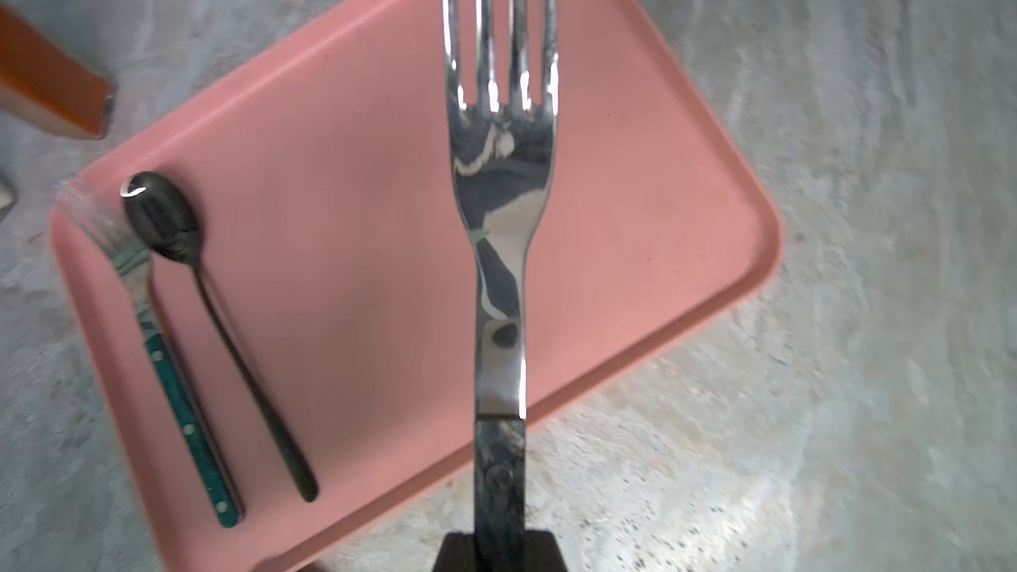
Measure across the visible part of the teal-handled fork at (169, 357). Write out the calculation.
True size ≈ 21.0 cm
Opposite edges: (78, 179), (228, 473)
Size in the image = √((228 - 78)² + (473 - 179)²) = 330 px
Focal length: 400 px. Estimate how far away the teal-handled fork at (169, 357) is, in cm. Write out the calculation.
Distance from the camera = focal length × true size / size in the image = 400 × 21.0 / 330 = 25.5 cm
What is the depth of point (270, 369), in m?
0.245
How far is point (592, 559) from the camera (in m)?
0.216
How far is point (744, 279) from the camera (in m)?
0.223
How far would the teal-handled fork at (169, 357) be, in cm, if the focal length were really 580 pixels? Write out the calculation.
Distance from the camera = focal length × true size / size in the image = 580 × 21.0 / 330 = 36.9 cm
